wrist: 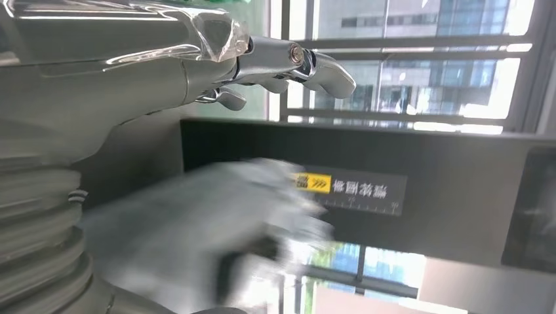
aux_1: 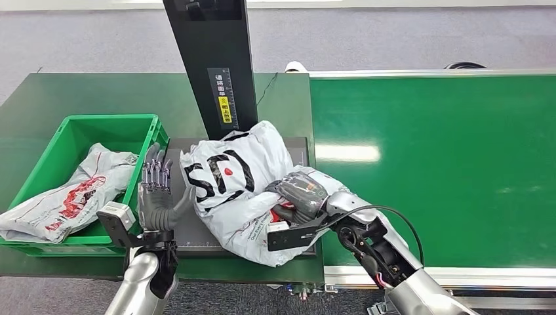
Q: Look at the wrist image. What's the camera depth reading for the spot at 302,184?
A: 356mm.
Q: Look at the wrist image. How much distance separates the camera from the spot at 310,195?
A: 355mm.
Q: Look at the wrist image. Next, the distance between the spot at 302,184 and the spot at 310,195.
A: 16mm.
